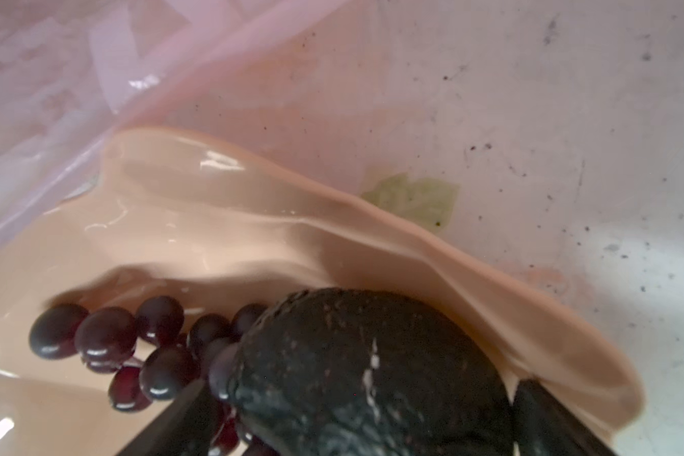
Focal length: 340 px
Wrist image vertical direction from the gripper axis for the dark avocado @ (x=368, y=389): Up.
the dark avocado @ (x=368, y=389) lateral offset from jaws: Right 0.2 cm.
